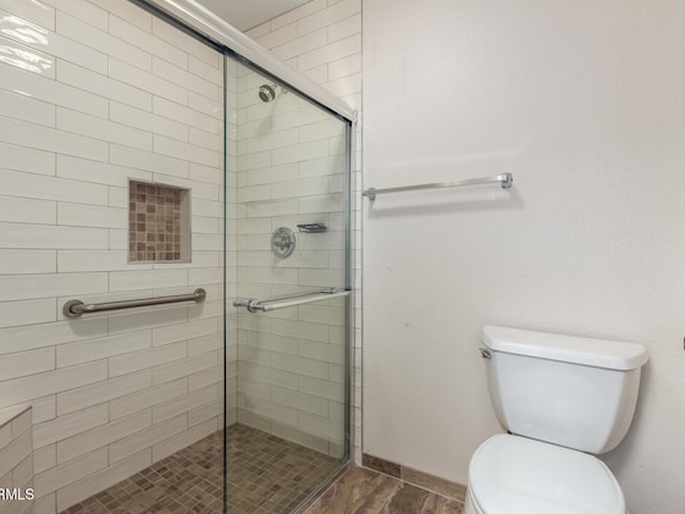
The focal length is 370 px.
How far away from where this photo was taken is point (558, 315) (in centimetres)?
133

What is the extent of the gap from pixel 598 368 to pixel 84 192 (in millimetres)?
2024

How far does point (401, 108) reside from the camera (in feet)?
5.44

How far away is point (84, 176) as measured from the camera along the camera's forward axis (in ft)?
5.12

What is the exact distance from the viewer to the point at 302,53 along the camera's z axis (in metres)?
1.95

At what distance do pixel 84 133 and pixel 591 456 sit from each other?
2212 millimetres

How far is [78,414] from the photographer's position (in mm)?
1545

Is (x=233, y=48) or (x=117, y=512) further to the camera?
(x=117, y=512)

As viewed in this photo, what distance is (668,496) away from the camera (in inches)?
46.9

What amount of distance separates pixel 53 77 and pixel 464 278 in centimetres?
184

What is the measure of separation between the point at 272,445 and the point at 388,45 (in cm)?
179

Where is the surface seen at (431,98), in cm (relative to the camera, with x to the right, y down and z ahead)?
(38, -68, 158)

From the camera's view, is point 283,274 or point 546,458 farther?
point 283,274

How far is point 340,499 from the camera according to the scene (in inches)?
60.9

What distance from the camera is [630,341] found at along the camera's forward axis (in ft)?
4.04

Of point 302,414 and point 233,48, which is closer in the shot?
point 233,48

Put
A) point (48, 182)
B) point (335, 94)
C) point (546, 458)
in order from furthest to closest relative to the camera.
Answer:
1. point (335, 94)
2. point (48, 182)
3. point (546, 458)

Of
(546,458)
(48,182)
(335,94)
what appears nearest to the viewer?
(546,458)

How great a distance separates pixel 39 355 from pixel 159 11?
1333 millimetres

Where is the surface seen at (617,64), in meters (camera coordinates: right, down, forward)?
(0.93, -0.65, 1.25)

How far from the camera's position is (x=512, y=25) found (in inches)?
55.8

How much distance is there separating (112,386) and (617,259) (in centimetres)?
210

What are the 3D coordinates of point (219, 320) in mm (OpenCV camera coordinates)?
(-718, 370, 2130)
